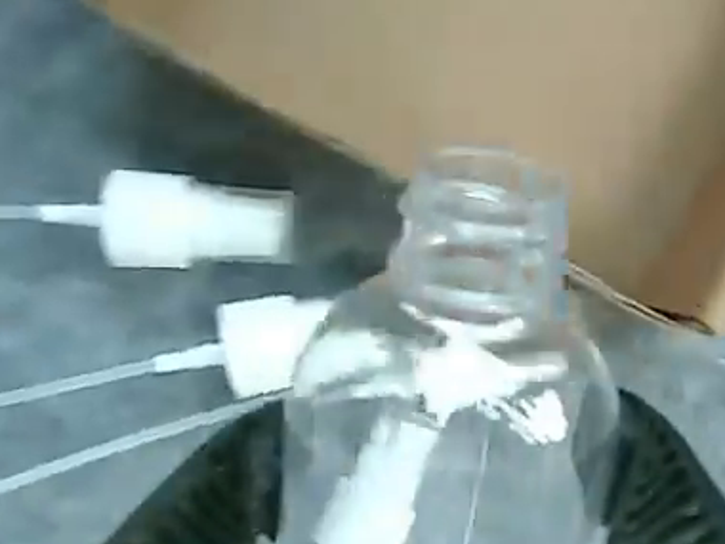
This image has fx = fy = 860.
Comparing pixel x=590, y=134 with pixel x=701, y=287, the object at greater depth is pixel x=590, y=134.
Pixel x=590, y=134 and pixel x=203, y=186 are 10 centimetres apart.
In this photo, of pixel x=460, y=525 and pixel x=510, y=84, the more distant one is pixel x=510, y=84.
Pixel x=178, y=338 has a depth from the camera of 22 centimetres.
Pixel x=300, y=50 appears at a camera distance of 22 centimetres.
The camera sees pixel x=203, y=186 at a depth of 21 centimetres.
